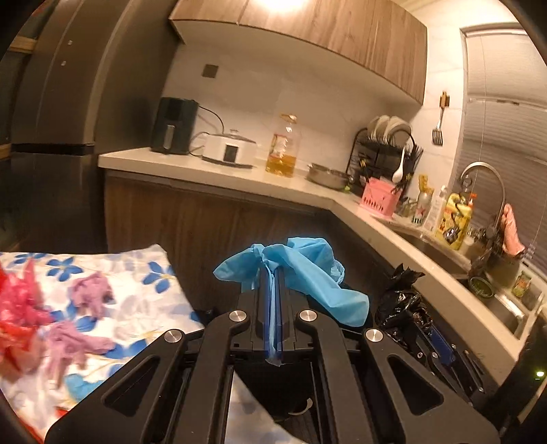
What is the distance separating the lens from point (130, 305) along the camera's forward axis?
286 mm

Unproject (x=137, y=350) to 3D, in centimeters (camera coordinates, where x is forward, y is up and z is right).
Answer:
(21.2, -17.8, -18.8)

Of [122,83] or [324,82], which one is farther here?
[324,82]

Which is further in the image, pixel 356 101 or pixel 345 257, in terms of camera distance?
pixel 356 101

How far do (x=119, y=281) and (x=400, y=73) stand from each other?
5.026 feet

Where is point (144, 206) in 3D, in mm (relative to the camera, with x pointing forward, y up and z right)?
(730, 68, -507)

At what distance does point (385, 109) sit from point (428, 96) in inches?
15.90

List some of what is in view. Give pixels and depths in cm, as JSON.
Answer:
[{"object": "crumpled blue plastic bag", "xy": [308, 273], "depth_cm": 11.0}, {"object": "blue-flowered cloth", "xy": [144, 270], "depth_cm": 38.3}, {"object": "black bag", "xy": [400, 301], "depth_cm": 15.8}]

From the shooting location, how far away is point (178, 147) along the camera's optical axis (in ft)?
3.10

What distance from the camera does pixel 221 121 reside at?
113.6 cm

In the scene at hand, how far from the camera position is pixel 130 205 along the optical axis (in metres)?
0.71

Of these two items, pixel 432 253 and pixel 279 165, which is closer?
pixel 432 253

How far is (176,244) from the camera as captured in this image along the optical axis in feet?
2.65

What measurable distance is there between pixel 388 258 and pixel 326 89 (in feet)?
3.90

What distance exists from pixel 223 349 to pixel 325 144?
4.623 feet

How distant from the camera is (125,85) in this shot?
0.59 meters

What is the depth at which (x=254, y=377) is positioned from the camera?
27.9cm

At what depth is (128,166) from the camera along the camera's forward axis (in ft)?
2.12
